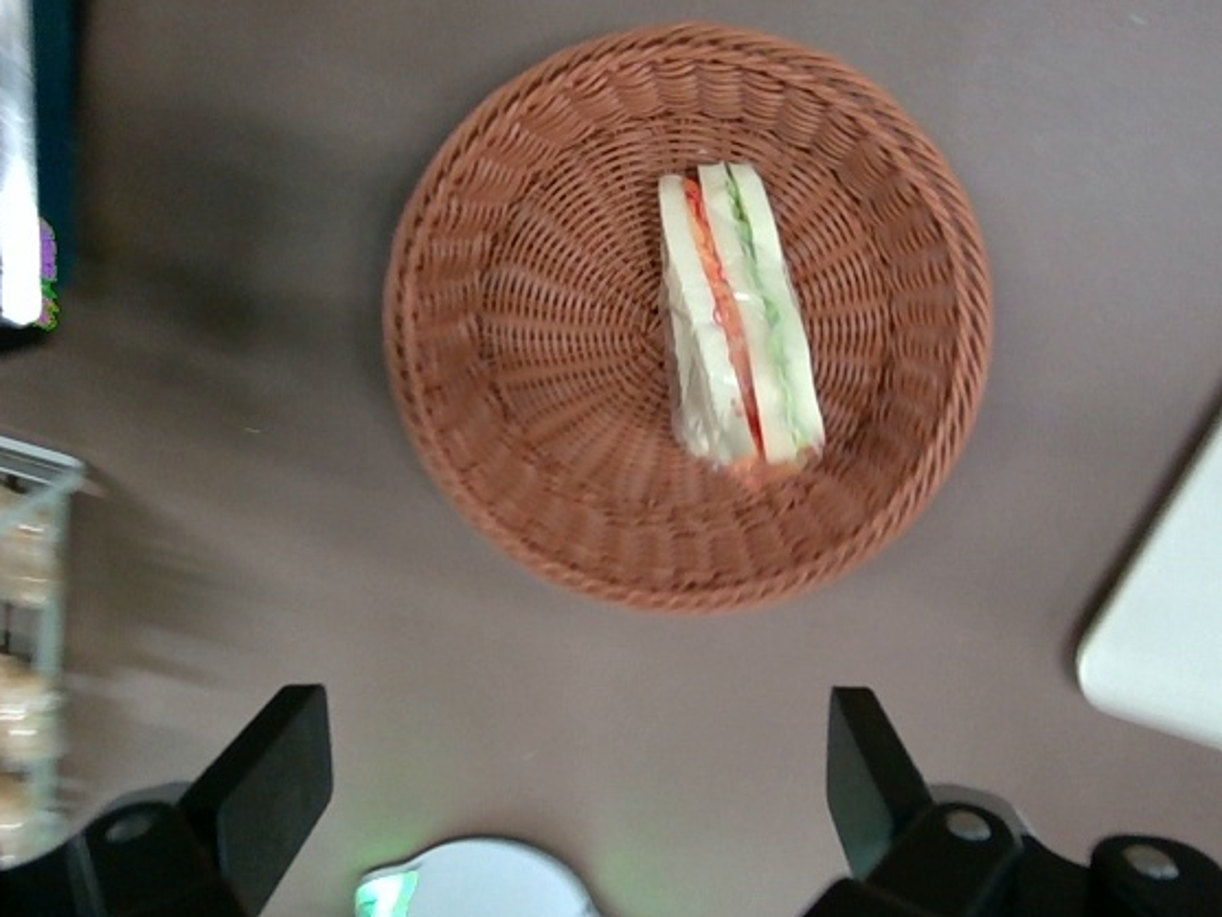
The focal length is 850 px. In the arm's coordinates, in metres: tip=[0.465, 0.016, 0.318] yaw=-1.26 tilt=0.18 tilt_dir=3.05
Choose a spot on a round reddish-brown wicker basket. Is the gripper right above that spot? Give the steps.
Round reddish-brown wicker basket: at (512, 327)
Spot straight below the gripper: (661, 342)
Offset right in the picture ≈ -0.081 m
Offset up in the picture ≈ 0.004 m
Picture right, in the arm's axes = (cos(yaw), sin(yaw)) = (cos(-1.26), sin(-1.26)) = (0.306, -0.952)
Picture up, in the arm's axes = (-sin(yaw), cos(yaw)) = (0.952, 0.306)
Move = offset right × picture right + offset up × picture up = -0.081 × (0.306, -0.952) + 0.004 × (0.952, 0.306) = (-0.021, 0.078) m
Target = tip + move = (0.465, 0.016) + (-0.021, 0.078) = (0.444, 0.094) m
Length of the move = √((-0.021)² + 0.078²) = 0.081 m
Lined up (within 0.02 m)? 0.081 ≥ 0.02, so no
